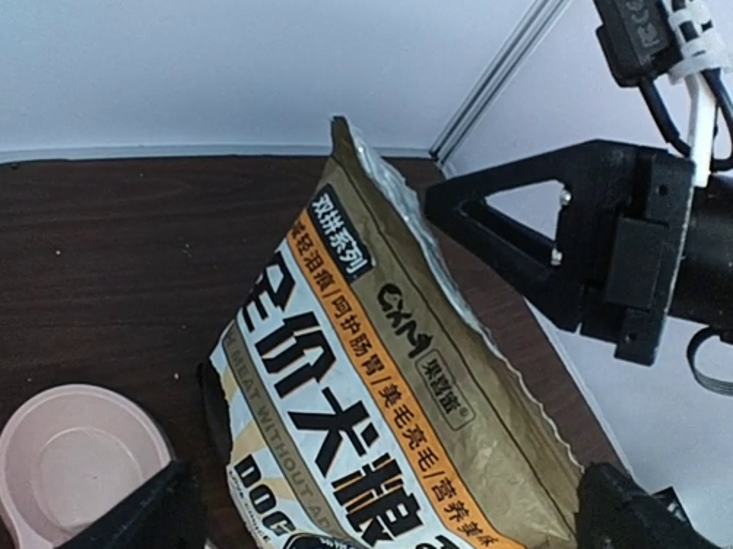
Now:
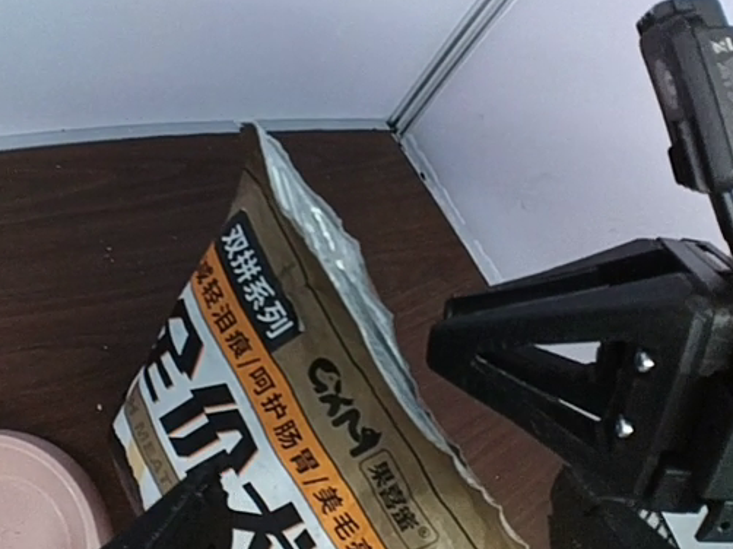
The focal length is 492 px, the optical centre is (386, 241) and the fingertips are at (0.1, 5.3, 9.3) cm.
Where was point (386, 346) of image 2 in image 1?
[436, 259]
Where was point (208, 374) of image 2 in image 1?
[297, 305]
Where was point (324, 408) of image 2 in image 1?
[390, 322]
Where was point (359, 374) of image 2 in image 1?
[417, 293]
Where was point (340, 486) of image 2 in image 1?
[400, 383]
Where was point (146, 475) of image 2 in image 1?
[238, 394]
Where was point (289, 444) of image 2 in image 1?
[361, 352]
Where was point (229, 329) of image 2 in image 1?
[317, 269]
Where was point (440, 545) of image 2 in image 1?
[476, 423]
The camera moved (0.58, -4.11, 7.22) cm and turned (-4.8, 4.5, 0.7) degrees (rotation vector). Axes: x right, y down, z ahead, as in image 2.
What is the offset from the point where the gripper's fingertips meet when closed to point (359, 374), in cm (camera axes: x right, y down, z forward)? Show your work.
Same point in image 1: (417, 293)
Lens distortion: small
With the camera's turn undone = (417, 293) rotated by (4.8, -4.5, -0.7) degrees = (379, 251)
Disparity in y = 251 - 374 = -123 px
Pixels from centre = 251 - 241 = 10 px
Depth = (focal length × move down - pixels from centre × move ahead) / disparity = (492 × (-4.11) - 10 × 7.22) / (-123) = (-2022.12 - 72.2) / (-123) = -2094.32 / (-123) = 17.0 cm
Right of the camera = (x - centre x) × depth / focal length = (359 - 386) × 17.0 / 492 = -0.9 cm
Down from the camera = (y - centre y) × depth / focal length = (374 - 241) × 17.0 / 492 = 4.6 cm
Offset = (right, down, depth) - fingertips = (-0.9, 4.6, 17.0) - (0.1, 5.3, 9.3) = (-1.0, -0.7, 7.7) cm
Would closing now pinch that exact spot? no
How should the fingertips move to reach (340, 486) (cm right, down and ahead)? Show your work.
Same point in image 1: (400, 383)
Lens distortion: too large to triangulate
Depth by eye ≈ 16.4 cm
Right of the camera ≈ -1.7 cm
Down from the camera ≈ 9.0 cm
Offset = (right, down, depth) - fingertips = (-1.7, 9.0, 16.4) - (0.1, 5.3, 9.3) = (-1.8, 3.7, 7.1) cm
Would closing now pinch that exact spot? no
